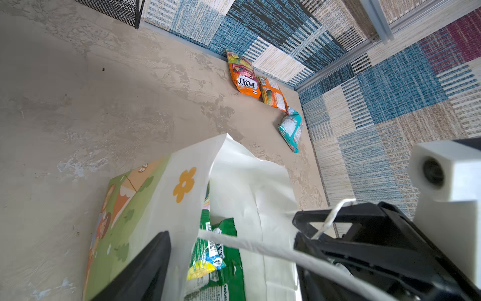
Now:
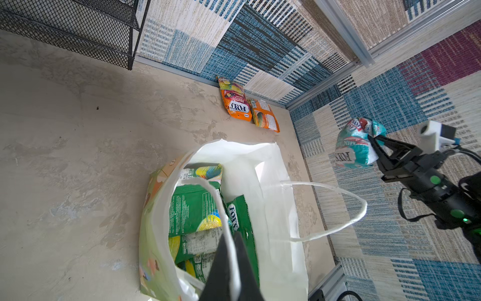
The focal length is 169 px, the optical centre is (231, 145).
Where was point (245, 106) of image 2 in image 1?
[254, 82]
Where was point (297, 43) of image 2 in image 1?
[312, 13]
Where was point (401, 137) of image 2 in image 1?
[417, 118]
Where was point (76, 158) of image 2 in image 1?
[82, 117]
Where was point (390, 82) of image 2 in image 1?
[410, 59]
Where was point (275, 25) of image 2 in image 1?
out of view
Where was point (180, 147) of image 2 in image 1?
[188, 117]
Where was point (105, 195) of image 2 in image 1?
[112, 156]
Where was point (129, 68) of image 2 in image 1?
[136, 27]
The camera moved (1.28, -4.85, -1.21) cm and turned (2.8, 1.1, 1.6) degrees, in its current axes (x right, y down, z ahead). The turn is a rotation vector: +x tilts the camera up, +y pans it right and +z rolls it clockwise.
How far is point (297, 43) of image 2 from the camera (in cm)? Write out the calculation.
Match in image 1: (312, 13)
Lens distortion: small, but non-square pixels can throw off triangulation
Estimated depth ~ 58.6 cm
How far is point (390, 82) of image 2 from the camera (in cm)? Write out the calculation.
Match in image 1: (410, 59)
Lens distortion: small, but non-square pixels can throw off triangulation
Estimated depth ~ 63.7 cm
